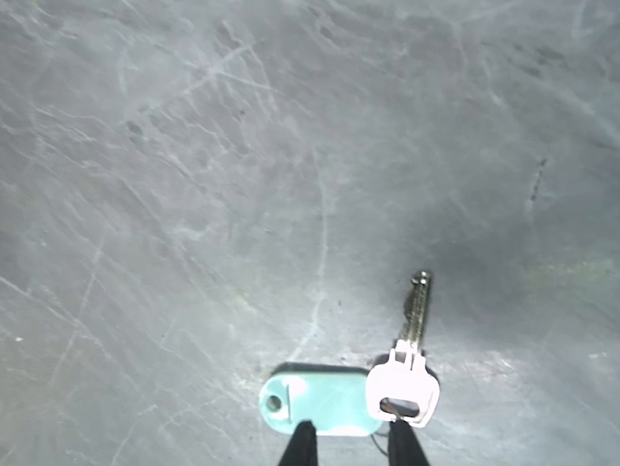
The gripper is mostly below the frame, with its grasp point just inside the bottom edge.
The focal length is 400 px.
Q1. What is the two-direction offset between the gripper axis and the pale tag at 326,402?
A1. Shift 0.011 meters left and 0.038 meters down.

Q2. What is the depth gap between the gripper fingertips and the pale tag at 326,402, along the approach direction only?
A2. I'd say 0.043 meters.

